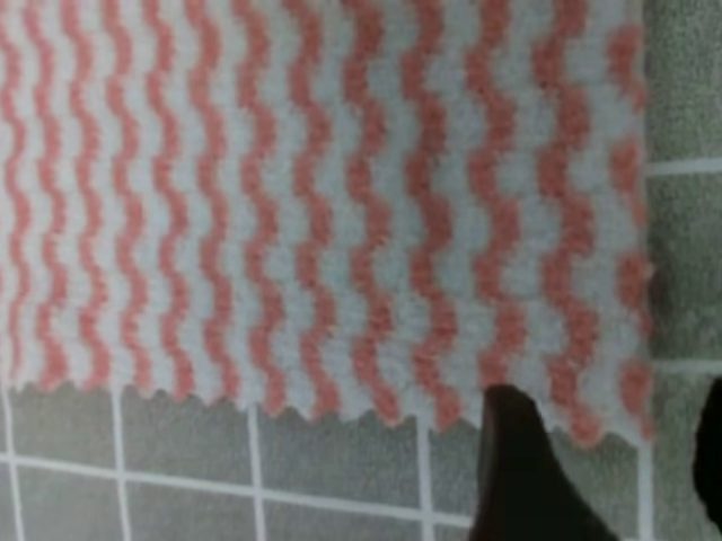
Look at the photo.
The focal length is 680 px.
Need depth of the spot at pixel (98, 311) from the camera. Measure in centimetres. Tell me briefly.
The camera sees the spot at pixel (98, 311) at a depth of 20.0 cm.
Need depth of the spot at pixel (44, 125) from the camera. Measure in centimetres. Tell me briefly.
The camera sees the spot at pixel (44, 125) at a depth of 20.2 cm.
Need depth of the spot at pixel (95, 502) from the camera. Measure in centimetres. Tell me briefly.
The camera sees the spot at pixel (95, 502) at a depth of 21.3 cm.
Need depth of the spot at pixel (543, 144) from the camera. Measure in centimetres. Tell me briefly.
The camera sees the spot at pixel (543, 144) at a depth of 14.3 cm.
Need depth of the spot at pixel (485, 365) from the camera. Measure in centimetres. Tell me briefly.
The camera sees the spot at pixel (485, 365) at a depth of 15.2 cm.
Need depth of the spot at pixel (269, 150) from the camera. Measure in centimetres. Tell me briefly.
The camera sees the spot at pixel (269, 150) at a depth of 17.0 cm.
